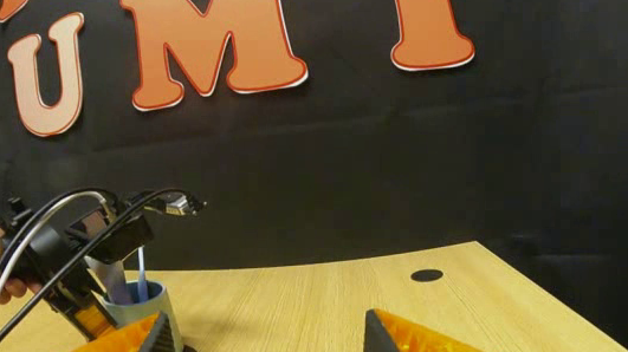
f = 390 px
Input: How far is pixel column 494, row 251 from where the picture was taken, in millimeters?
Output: Pixel column 494, row 251 has a depth from the camera of 734 millimeters.
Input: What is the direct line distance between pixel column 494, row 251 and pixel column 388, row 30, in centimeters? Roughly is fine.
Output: Measured in 3D, the distance from pixel column 494, row 251 to pixel column 388, row 30 is 55 centimeters.
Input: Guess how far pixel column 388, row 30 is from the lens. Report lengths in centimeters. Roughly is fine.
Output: From the viewpoint of this photo, pixel column 388, row 30 is 64 centimeters away.
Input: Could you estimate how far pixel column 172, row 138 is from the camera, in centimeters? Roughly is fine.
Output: Pixel column 172, row 138 sits 74 centimeters from the camera.
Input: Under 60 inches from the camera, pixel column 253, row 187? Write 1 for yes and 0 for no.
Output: 1
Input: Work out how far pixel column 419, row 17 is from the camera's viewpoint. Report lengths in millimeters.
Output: The range from the camera to pixel column 419, row 17 is 632 millimeters.
